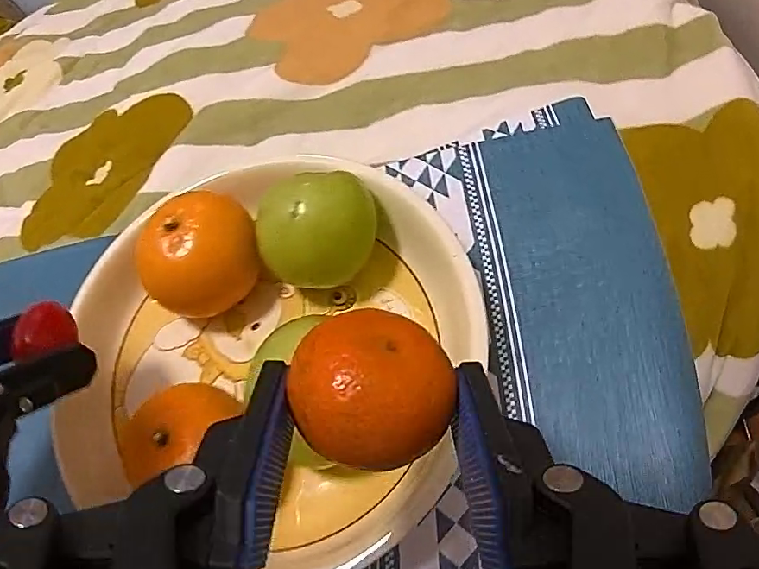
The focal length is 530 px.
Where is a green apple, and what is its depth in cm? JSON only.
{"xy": [316, 221], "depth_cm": 21.0}
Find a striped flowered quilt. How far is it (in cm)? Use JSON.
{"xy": [398, 15], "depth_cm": 66.4}
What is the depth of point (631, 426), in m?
0.177
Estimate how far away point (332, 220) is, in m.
0.210
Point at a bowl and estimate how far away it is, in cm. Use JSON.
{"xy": [340, 517], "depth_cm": 18.4}
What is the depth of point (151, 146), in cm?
63.9
